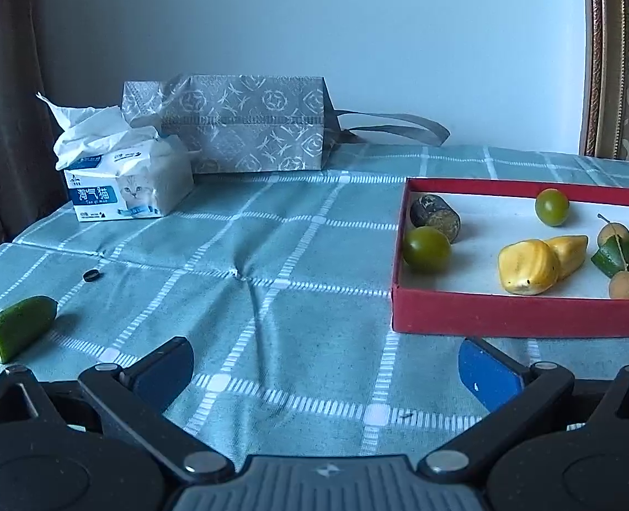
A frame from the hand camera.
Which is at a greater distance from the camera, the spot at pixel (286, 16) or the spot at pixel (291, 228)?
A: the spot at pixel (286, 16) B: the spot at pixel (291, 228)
A: the spot at pixel (286, 16)
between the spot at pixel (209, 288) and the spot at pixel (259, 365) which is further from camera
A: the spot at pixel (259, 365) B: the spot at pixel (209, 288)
B: the spot at pixel (209, 288)
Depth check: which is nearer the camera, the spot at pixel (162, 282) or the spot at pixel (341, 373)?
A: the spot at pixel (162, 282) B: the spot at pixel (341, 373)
B: the spot at pixel (341, 373)
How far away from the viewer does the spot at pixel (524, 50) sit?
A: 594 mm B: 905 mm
A: 594 mm
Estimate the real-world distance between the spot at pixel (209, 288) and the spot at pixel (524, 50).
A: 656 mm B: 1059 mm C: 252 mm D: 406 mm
A: 656 mm
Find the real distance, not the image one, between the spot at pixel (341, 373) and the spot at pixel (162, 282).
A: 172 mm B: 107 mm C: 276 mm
A: 172 mm
